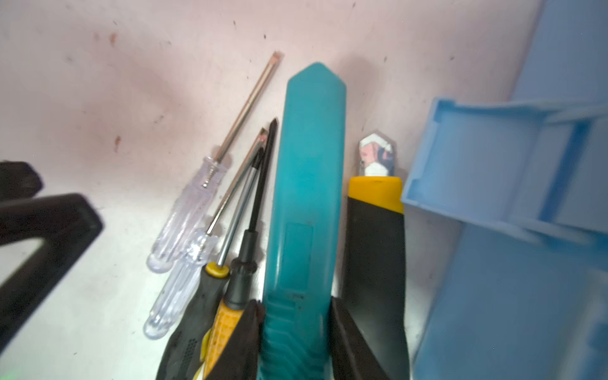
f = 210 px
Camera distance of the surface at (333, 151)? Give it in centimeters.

About 8.3 centimeters from the camera.

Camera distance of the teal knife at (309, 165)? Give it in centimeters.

About 8.3 centimeters from the camera.

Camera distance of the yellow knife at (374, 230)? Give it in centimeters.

About 11.6 centimeters from the camera.

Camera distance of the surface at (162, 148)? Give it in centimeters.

About 14.2 centimeters from the camera.

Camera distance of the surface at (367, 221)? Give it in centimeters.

About 11.7 centimeters from the camera.

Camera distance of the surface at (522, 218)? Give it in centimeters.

About 7.6 centimeters from the camera.

